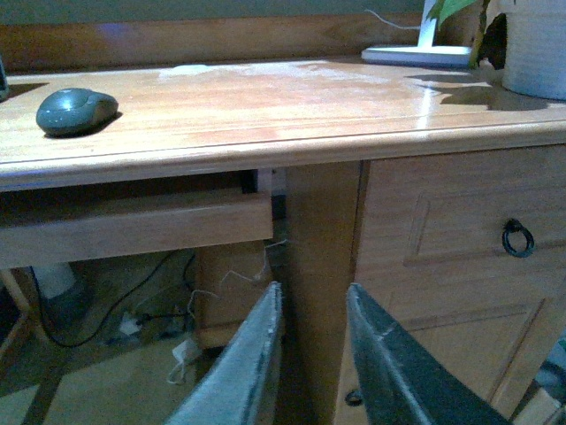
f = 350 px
Query: How far does point x=198, y=265 lie from the point of view of this shot? Measure in mm. A rough figure will do. Say it as you would aloud.
Result: one thousand eighty-two millimetres
Query: Which is nearest the camera out of point x=265, y=85 and point x=170, y=229?
Result: point x=170, y=229
Query: What depth does the camera see point x=68, y=234 at? Measure in mm. A rough figure will do. Say it as you would aloud.
Result: three hundred thirteen millimetres
